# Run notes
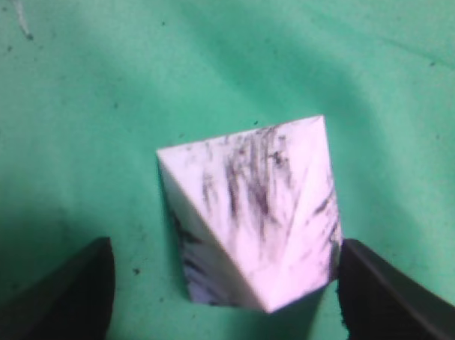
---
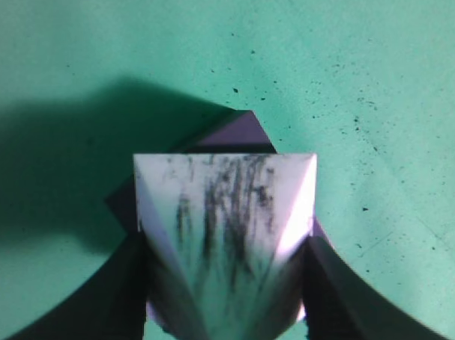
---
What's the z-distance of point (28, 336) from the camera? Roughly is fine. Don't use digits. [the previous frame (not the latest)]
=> Three inches.
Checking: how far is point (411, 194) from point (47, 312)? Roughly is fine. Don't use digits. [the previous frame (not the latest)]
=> Five inches.
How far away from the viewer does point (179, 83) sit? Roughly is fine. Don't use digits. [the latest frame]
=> Seven inches.
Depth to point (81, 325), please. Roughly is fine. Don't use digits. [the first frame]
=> Four inches.
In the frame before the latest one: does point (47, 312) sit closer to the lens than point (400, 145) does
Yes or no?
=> Yes.
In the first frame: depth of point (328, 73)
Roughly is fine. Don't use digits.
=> Five inches.
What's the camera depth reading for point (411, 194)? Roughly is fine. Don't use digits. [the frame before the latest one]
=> Five inches.
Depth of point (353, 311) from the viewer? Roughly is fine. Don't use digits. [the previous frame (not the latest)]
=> Four inches.
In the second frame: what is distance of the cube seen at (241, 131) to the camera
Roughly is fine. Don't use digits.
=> Six inches.
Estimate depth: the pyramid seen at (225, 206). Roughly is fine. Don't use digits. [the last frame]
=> Four inches.
